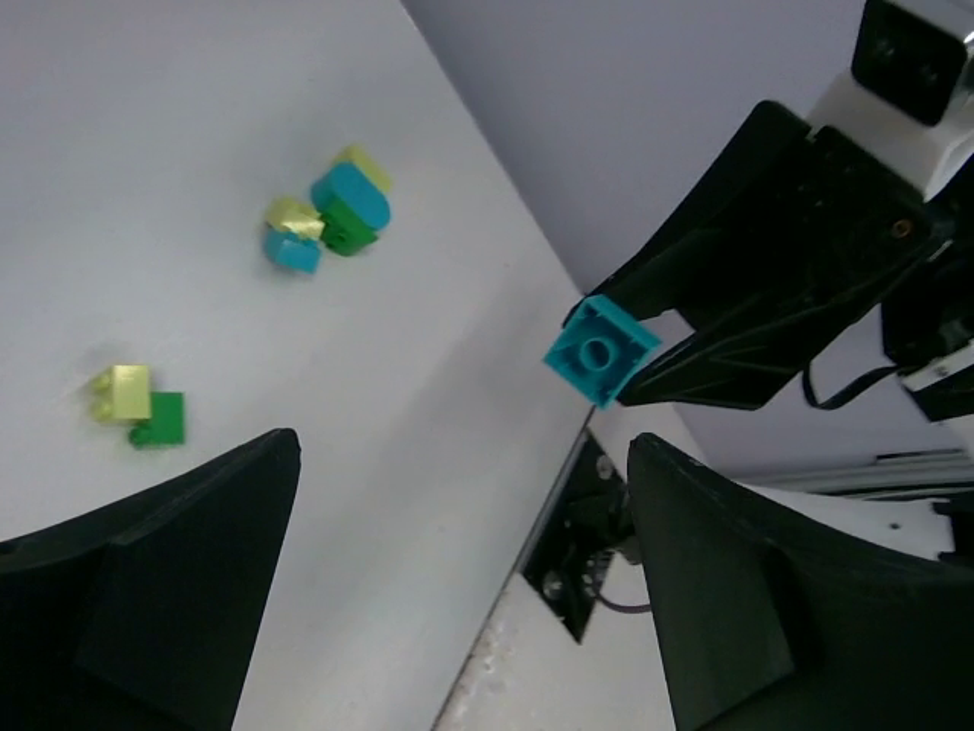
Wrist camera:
Question: Lowering the maximum range of a depth filter until one of the blue brick @ x=603, y=346 or the yellow-green brick @ x=124, y=387 is dropped, which goes first?
Answer: the yellow-green brick

Question: In which direction, right or left, would the yellow-green brick @ x=124, y=387 travel across the frame if it were brought toward the middle?
Answer: right

Question: Which edge should a side-to-side scan start from, left or right, if the blue brick @ x=603, y=346 is meant to come ahead of the yellow-green brick @ x=124, y=387?
Answer: right

Question: Turning the image 90 degrees counterclockwise, in which half would the green brick @ x=163, y=430 land, bottom or top?
Answer: bottom

Question: To stop the green brick @ x=163, y=430 from being pushed sideways into the blue brick @ x=603, y=346, which side of the green brick @ x=163, y=430 should a stopper go on, right or left, as the camera sees it?
Answer: right

Question: A shout from the camera bounces off each object. Which of the yellow-green brick @ x=124, y=387 or the blue brick @ x=603, y=346 sends its echo back quicker?
Answer: the blue brick

